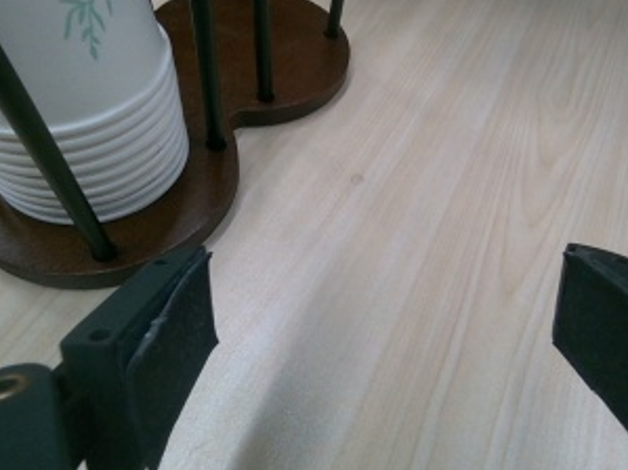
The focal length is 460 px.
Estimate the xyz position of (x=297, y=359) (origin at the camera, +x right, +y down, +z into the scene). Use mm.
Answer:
(-6, 44, 161)

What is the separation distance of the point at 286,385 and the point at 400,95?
6.48 inches

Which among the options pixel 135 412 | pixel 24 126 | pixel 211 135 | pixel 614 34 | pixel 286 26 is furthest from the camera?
pixel 614 34

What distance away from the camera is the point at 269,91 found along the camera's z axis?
21.2 cm

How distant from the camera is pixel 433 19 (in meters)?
0.289

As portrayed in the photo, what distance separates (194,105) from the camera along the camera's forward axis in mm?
210

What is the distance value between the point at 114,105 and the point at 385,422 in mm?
132

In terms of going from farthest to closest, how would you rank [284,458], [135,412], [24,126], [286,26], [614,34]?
1. [614,34]
2. [286,26]
3. [284,458]
4. [24,126]
5. [135,412]

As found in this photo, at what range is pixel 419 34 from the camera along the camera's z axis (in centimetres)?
27.9

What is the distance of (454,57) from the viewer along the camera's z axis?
268 millimetres

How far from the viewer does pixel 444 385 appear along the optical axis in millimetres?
159

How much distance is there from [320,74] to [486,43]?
122 mm

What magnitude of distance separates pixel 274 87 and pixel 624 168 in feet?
0.606

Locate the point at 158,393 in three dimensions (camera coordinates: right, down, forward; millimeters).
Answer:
(-25, 26, 75)

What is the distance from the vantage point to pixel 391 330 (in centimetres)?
17.0

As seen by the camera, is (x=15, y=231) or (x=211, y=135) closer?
(x=15, y=231)

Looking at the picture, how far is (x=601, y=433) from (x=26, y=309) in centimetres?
20.7

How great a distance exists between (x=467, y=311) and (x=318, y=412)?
0.231 feet

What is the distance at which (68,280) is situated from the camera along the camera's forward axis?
0.163m

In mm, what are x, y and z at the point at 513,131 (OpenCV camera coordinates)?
(106, -55, 237)

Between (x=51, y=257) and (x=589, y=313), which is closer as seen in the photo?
(x=589, y=313)

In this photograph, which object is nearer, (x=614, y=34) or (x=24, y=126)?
(x=24, y=126)

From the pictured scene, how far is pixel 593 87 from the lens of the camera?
264mm
